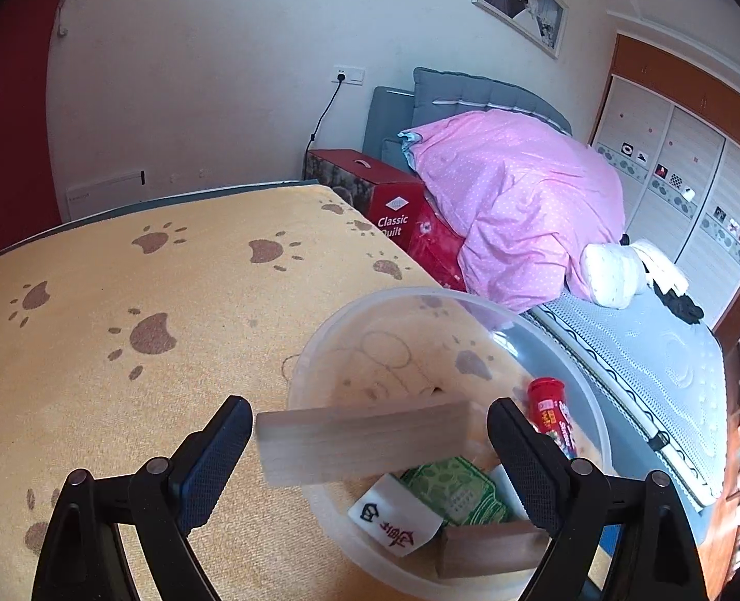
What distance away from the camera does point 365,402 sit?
20.1 centimetres

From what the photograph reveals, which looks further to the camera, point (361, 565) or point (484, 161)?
point (484, 161)

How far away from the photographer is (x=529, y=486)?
2.87 inches

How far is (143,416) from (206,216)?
0.253 meters

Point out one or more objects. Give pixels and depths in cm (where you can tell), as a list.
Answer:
- brown wooden block (490, 547): 11.1 cm
- pink quilt (518, 198): 95.1 cm
- clear plastic bowl (316, 354)
- red candy tube (548, 407): 19.1 cm
- green tin (454, 492): 14.4 cm
- orange paw-print cloth (109, 291): 21.2 cm

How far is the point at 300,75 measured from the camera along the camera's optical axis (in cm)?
115.2

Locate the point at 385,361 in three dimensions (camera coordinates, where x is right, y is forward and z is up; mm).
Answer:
(11, 232, -45)

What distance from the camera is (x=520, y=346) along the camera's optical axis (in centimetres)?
25.6

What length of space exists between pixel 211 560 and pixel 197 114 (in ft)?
4.781

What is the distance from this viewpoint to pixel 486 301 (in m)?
0.262

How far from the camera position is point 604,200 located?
1.209m

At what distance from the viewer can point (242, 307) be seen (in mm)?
240

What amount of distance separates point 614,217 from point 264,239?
182.3cm

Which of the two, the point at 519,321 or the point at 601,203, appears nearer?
the point at 519,321

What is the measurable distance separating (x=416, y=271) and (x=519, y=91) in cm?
199.9

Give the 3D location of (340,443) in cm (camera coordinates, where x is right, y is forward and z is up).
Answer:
(-1.2, 11.7, -5.7)

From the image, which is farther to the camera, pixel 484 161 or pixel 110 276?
pixel 484 161

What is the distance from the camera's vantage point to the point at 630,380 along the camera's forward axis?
2.479ft
